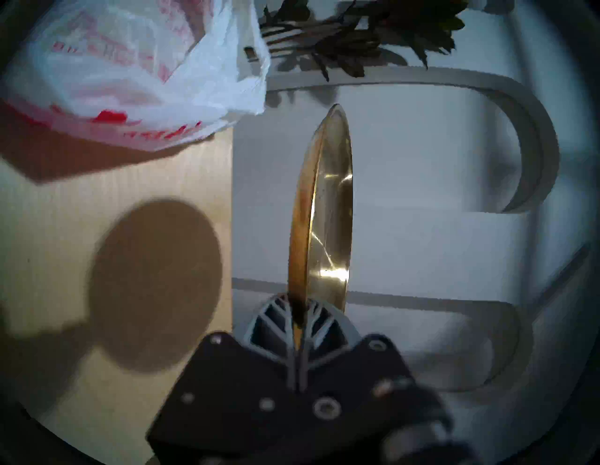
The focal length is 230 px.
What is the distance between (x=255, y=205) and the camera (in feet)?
4.735

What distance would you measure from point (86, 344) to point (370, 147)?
1.540m

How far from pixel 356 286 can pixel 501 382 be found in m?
1.318

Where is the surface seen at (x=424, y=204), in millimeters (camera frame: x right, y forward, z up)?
(786, 1354, 162)

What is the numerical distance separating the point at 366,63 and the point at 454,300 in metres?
1.556

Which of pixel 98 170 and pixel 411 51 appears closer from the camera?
pixel 98 170

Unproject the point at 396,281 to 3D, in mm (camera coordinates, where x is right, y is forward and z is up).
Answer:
(567, 1267, -290)

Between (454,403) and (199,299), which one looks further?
(454,403)

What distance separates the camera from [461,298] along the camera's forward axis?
3.864 feet

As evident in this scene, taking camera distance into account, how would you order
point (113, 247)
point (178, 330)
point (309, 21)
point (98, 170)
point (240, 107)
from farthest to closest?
point (309, 21) > point (178, 330) > point (240, 107) > point (113, 247) > point (98, 170)

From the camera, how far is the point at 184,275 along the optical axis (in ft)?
1.110

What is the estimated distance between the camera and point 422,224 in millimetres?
1203

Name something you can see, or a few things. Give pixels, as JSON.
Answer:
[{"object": "gold plate", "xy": [328, 207]}]

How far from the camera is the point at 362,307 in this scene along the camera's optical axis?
152.6 cm

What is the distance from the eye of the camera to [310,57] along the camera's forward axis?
4.198ft

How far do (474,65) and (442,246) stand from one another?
41.43 inches

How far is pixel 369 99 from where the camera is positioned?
1.380 meters

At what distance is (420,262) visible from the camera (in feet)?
4.018
